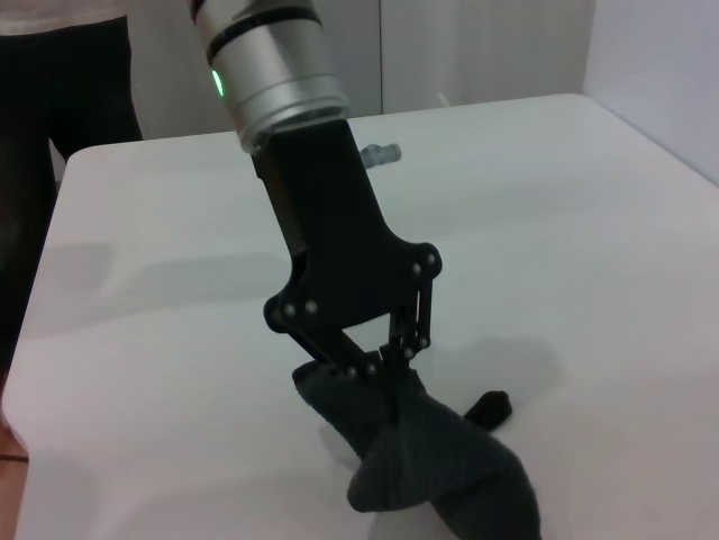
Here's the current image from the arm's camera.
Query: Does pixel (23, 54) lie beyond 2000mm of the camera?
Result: nope
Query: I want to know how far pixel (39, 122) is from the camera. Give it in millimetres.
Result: 1064mm
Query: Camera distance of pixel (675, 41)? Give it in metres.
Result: 0.656m
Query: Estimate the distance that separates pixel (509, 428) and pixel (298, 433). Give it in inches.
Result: 4.8in
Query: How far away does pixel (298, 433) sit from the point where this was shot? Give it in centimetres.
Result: 38.9cm
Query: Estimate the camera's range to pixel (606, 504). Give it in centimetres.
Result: 35.0cm
